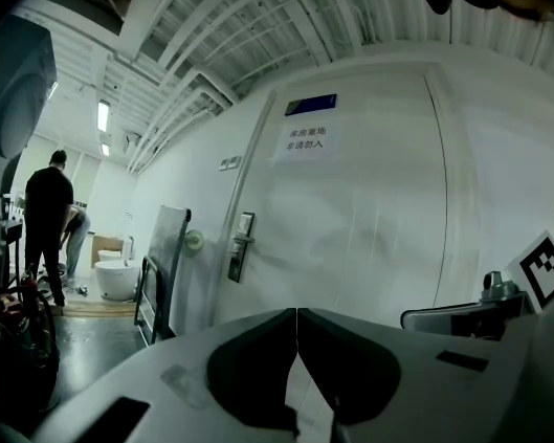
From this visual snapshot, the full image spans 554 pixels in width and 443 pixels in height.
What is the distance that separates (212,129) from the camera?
1.45 meters

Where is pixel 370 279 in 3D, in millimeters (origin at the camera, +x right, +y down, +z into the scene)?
(288, 179, 424)

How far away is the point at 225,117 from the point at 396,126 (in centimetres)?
143.3

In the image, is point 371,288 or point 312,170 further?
point 312,170

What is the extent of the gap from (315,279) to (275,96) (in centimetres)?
112.8

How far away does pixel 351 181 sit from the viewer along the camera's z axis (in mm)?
532

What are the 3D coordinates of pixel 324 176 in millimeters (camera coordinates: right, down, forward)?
(182, -179, 594)

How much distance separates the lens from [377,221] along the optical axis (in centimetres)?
45.5

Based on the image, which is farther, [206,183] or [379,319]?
[206,183]

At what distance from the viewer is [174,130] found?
1972mm

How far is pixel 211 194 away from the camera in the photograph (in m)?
1.08

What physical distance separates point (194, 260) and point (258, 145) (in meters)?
0.84

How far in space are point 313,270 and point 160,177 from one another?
2.63 metres

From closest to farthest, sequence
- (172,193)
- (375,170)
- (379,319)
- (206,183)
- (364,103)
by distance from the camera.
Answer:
(379,319) < (375,170) < (364,103) < (206,183) < (172,193)

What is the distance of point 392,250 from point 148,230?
2.67m

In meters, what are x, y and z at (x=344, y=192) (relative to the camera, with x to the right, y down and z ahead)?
(0.240, -0.109, 0.538)

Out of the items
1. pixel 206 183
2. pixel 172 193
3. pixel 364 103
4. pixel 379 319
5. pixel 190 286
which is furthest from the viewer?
pixel 172 193

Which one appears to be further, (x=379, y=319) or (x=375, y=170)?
(x=375, y=170)

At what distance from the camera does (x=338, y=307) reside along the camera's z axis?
449 mm

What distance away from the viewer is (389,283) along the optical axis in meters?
0.39

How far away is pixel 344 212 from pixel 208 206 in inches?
34.52

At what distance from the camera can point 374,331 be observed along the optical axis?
0.188 ft

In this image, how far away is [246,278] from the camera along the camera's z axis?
0.68 m
